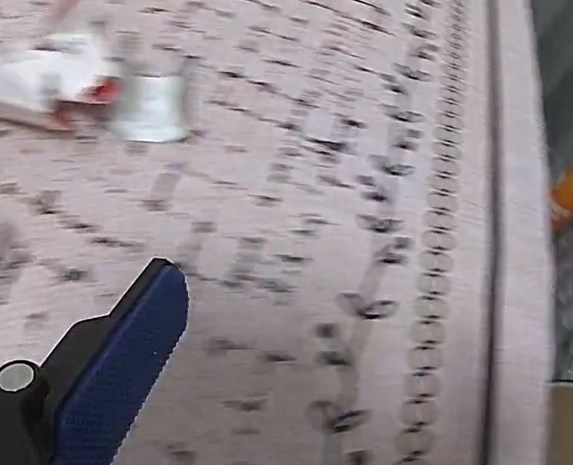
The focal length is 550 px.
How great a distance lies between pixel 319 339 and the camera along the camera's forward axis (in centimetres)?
20.5

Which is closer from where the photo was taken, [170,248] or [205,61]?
[170,248]

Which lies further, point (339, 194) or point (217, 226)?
point (339, 194)

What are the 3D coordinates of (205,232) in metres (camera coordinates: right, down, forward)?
(-0.033, 0.001, 0.219)

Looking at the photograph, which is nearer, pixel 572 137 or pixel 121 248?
pixel 121 248

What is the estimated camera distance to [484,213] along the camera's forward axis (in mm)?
257

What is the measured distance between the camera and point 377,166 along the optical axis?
25.8 cm

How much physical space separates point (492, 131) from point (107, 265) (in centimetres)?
21.9

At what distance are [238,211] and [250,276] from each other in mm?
30

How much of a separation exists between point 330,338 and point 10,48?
205 mm

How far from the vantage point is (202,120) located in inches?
9.81

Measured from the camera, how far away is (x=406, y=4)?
1.134ft

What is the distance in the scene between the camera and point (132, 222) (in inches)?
8.39

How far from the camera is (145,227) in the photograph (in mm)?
214

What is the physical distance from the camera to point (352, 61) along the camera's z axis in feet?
0.978

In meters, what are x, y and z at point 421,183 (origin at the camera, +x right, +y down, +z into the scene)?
(0.065, -0.023, 0.259)

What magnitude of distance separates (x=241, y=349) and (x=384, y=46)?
0.679 ft

